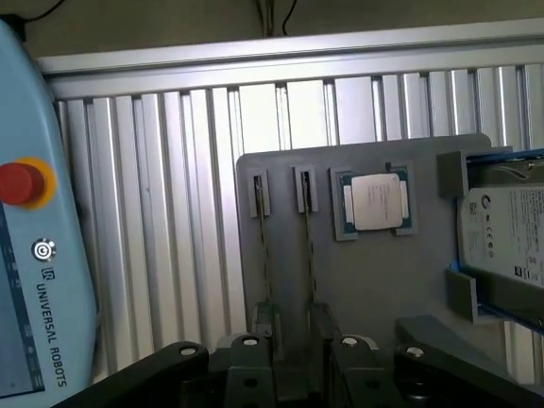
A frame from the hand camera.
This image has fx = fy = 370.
Operator: So how far is the CPU at column 377, row 200 from the hard drive at column 520, row 238? In centimetres, please. A rough figure will do. Say it as you would aloud.
Robot: Ten centimetres
Operator: Along the viewing direction, how far away is the grey holder tray at column 378, row 290? In centimetres, please. A rough figure will do. Say it as you would aloud.
Robot: Thirty centimetres
Operator: Which one is closer up, the teach pendant at column 19, row 252 or the spot at pixel column 462, row 6?
Robot: The teach pendant at column 19, row 252
Operator: i need the depth for the hard drive at column 520, row 238
In centimetres, please. A rough figure will do. Say it as you would aloud.
Robot: Twenty-three centimetres
Operator: Determine whether the spot at pixel column 135, row 325 or the spot at pixel column 485, row 224 is closer to the camera.
Robot: The spot at pixel column 485, row 224
